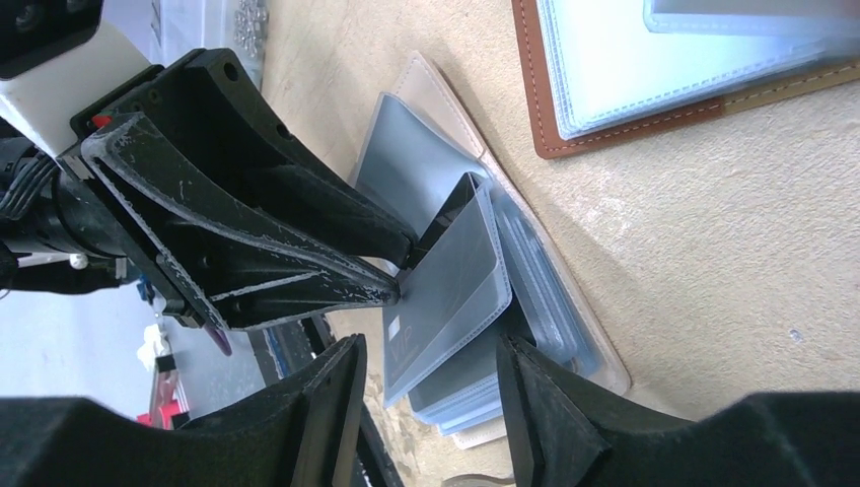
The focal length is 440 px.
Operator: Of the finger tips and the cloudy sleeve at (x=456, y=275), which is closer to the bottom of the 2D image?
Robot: The finger tips are nearer the bottom of the 2D image than the cloudy sleeve at (x=456, y=275).
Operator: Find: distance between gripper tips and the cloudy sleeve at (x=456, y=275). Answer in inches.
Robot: Distance from the claw tips to the cloudy sleeve at (x=456, y=275) is estimated at 1.4 inches.
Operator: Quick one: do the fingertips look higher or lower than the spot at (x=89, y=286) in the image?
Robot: The fingertips are lower in the image.
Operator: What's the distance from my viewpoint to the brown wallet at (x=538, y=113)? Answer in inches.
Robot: Measured from the camera, the brown wallet at (x=538, y=113) is 6.0 inches away.
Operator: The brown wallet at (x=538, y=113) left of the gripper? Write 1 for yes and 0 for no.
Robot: 0
